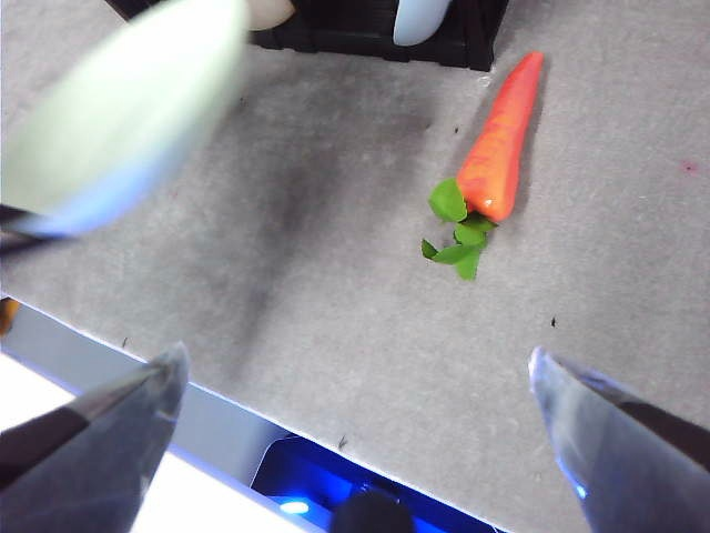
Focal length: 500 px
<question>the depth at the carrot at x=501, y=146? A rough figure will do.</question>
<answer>342 millimeters.</answer>
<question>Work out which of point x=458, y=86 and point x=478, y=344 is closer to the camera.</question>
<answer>Point x=478, y=344.</answer>
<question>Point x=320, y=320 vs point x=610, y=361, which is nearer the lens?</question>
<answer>Point x=610, y=361.</answer>
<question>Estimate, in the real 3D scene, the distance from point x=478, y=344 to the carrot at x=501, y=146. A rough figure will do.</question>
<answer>136 millimeters.</answer>
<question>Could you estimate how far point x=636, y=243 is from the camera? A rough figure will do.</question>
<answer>325 millimeters.</answer>
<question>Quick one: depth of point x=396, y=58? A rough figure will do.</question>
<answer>436 millimeters.</answer>
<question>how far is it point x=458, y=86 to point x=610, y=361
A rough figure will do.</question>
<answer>241 millimeters.</answer>
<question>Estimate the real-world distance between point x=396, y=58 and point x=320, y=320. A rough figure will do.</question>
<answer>237 millimeters.</answer>
